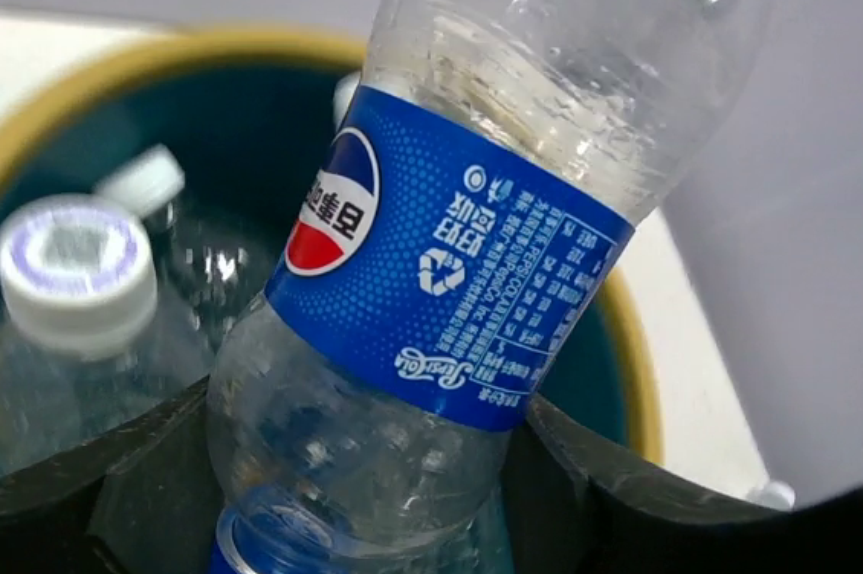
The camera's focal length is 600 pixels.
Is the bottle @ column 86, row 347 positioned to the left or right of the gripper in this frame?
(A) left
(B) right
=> (A) left
